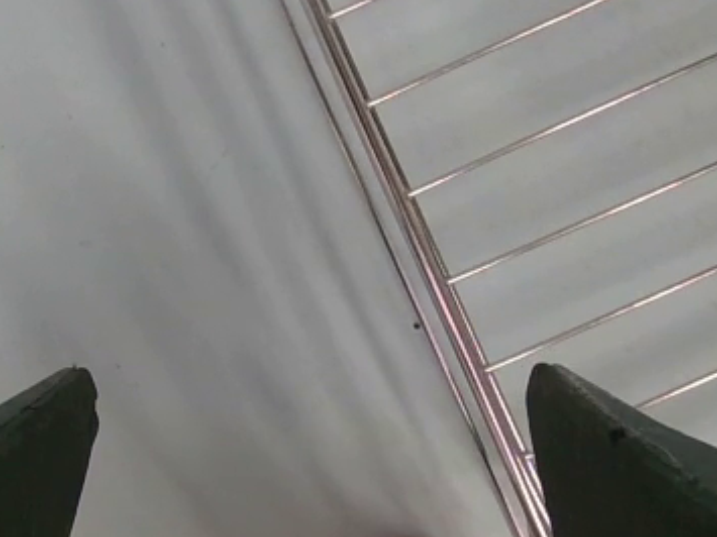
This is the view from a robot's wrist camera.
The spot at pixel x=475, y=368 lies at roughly 27 cm from the camera.
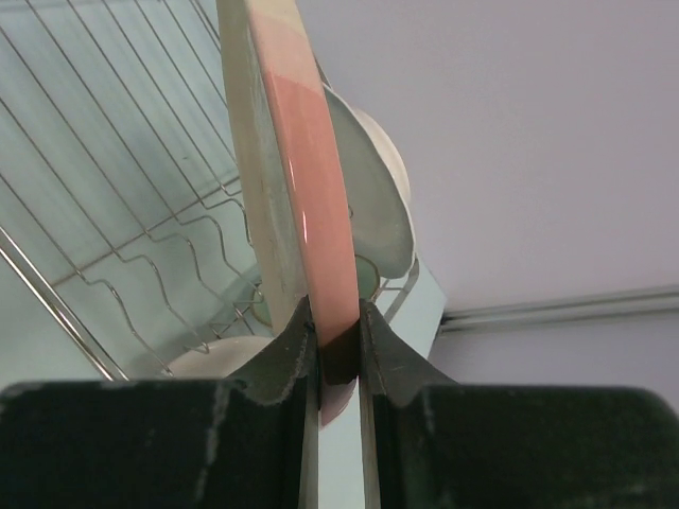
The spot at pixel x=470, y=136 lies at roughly 51 cm from the camera.
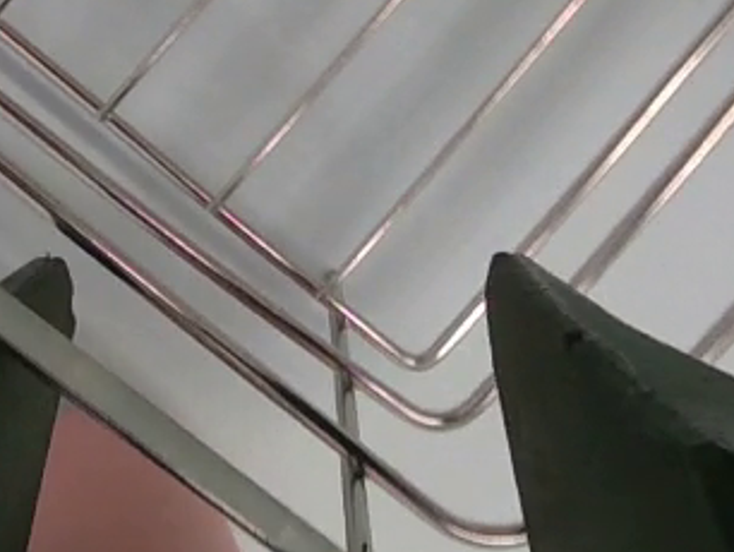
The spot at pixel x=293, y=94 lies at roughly 21 cm from the camera.
